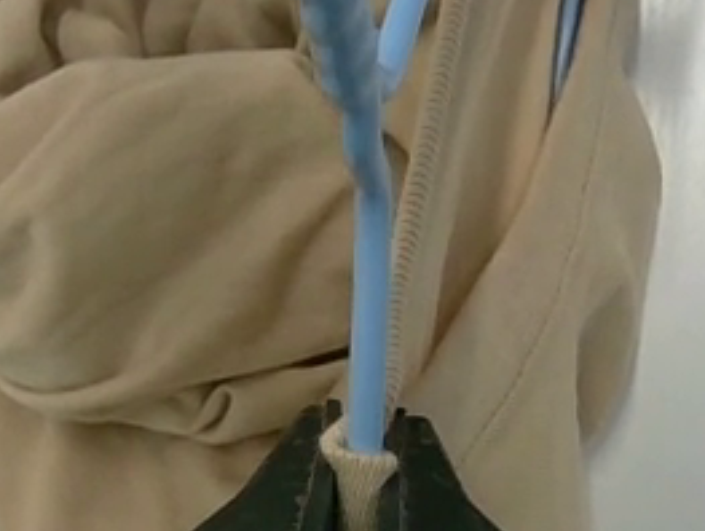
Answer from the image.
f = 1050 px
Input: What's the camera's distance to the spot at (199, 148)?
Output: Its depth is about 23.9 cm.
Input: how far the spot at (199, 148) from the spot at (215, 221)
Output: Close to 1.7 cm.
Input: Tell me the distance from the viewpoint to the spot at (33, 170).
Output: Depth: 23.2 cm.
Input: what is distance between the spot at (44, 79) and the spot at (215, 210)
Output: About 5.0 cm.
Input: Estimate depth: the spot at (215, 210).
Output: It's roughly 24.4 cm from the lens.
